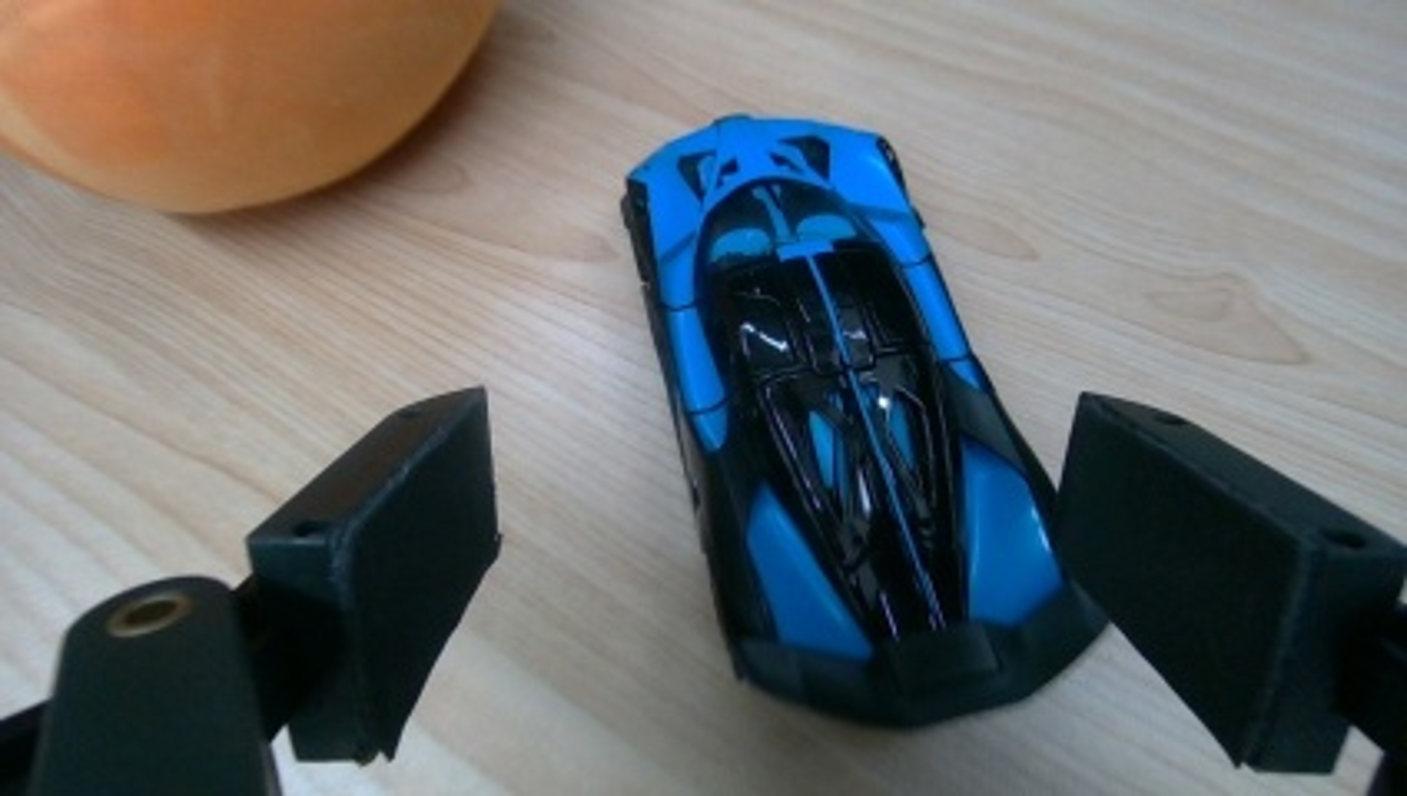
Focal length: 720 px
- estimated width of the car: 2.5 inches
- the car @ 907,615 → the soft orange plush toy @ 197,107 length: 6.7 inches
